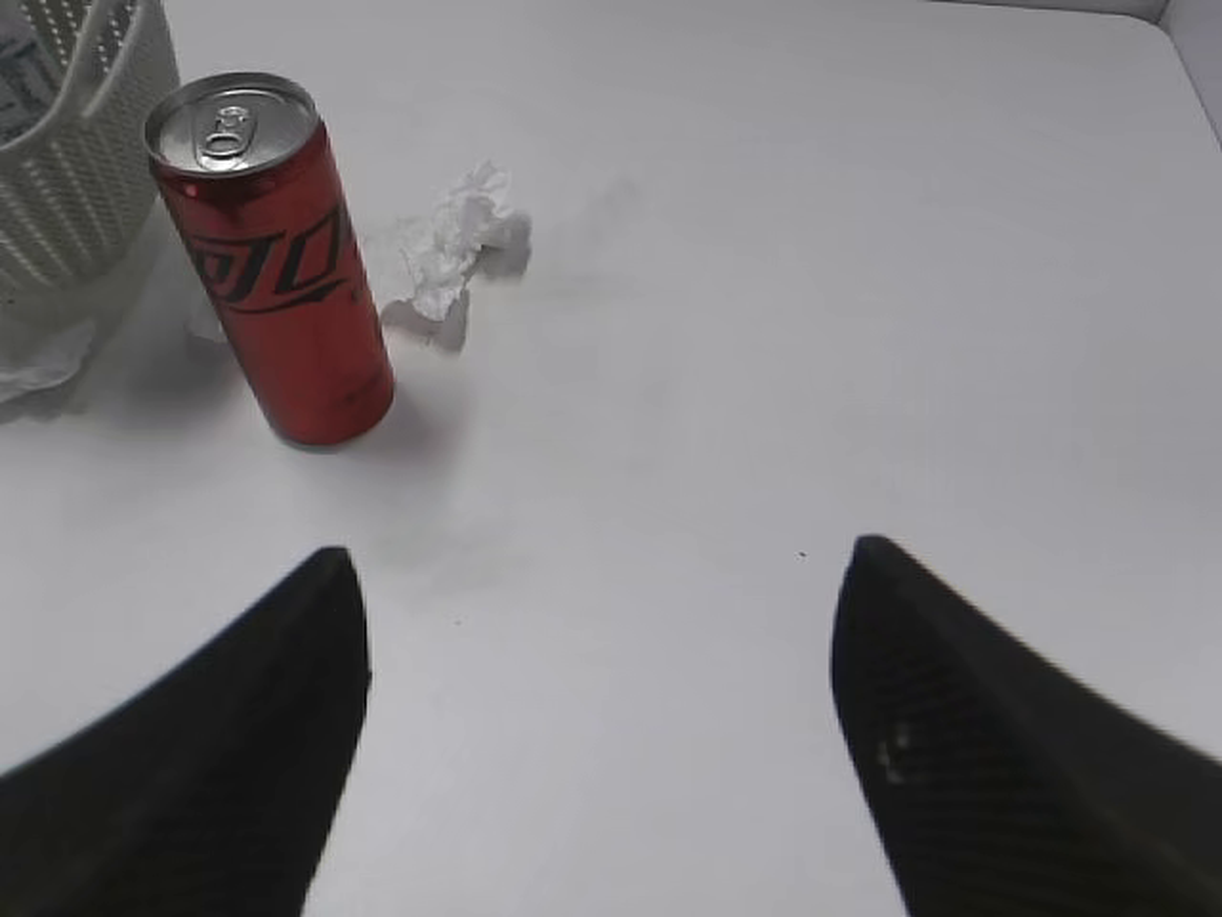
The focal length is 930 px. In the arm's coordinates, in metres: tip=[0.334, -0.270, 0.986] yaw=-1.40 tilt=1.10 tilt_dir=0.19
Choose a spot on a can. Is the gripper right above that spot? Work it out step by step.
Can: pixel (291, 272)
Going straight down, the gripper lands: below the picture
Offset right in the picture ≈ -0.104 m
Offset up in the picture ≈ 0.179 m
Picture right, in the arm's axes = (cos(yaw), sin(yaw)) = (cos(-1.40), sin(-1.40)) = (0.170, -0.985)
Picture up, in the arm's axes = (-sin(yaw), cos(yaw)) = (0.985, 0.170)
Move = offset right * picture right + offset up * picture up = -0.104 * (0.170, -0.985) + 0.179 * (0.985, 0.170) = (0.159, 0.133) m
Goal = tip + move = (0.334, -0.270) + (0.159, 0.133) = (0.493, -0.137) m
Distance to move = sqrt(0.159^2 + 0.133^2) = 0.207 m
Lined up (within 0.02 m)? 0.207 >= 0.02, so no
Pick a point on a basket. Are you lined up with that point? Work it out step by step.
Basket: pixel (67, 134)
Going straight down, the gripper lands: below the picture
Offset right in the picture ≈ -0.198 m
Offset up in the picture ≈ 0.250 m
Picture right, in the arm's axes = (cos(yaw), sin(yaw)) = (cos(-1.40), sin(-1.40)) = (0.170, -0.985)
Picture up, in the arm's axes = (-sin(yaw), cos(yaw)) = (0.985, 0.170)
Move = offset right * picture right + offset up * picture up = -0.198 * (0.170, -0.985) + 0.250 * (0.985, 0.170) = (0.213, 0.238) m
Goal = tip + move = (0.334, -0.270) + (0.213, 0.238) = (0.547, -0.032) m
Distance to move = sqrt(0.213^2 + 0.238^2) = 0.319 m
Lined up (within 0.02 m)? 0.319 >= 0.02, so no
